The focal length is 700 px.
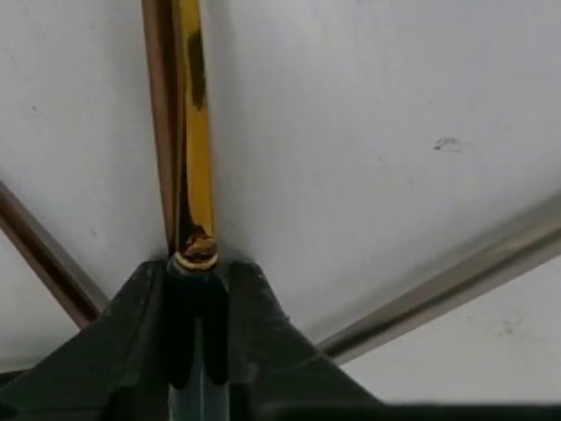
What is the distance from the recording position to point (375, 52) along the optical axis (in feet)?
0.390

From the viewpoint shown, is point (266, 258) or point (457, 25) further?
point (266, 258)

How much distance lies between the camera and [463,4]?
11.5 centimetres

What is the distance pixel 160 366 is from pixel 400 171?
0.058 m

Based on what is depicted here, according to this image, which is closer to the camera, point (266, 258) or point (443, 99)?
point (443, 99)

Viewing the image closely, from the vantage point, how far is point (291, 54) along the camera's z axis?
0.118 m

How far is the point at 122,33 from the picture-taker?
0.372 feet

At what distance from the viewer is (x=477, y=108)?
5.00 inches

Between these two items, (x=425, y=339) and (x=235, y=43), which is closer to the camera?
(x=235, y=43)

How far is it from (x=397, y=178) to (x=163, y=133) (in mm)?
46

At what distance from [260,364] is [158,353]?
2.2 cm

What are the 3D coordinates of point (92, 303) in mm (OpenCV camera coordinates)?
(-41, 20, 149)

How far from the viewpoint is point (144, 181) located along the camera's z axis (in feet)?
0.432

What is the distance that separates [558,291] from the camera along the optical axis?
0.158m

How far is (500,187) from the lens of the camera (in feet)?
0.454

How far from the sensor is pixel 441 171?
0.443ft

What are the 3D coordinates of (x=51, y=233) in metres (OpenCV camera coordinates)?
(-0.046, 0.005, 0.138)

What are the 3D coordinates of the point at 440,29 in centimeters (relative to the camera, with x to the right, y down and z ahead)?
(2.6, -3.0, 11.7)

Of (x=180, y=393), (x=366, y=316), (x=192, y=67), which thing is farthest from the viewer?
(x=366, y=316)

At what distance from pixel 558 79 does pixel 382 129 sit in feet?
0.102

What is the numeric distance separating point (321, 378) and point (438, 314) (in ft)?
0.260

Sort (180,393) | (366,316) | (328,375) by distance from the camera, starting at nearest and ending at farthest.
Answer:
(328,375) < (180,393) < (366,316)
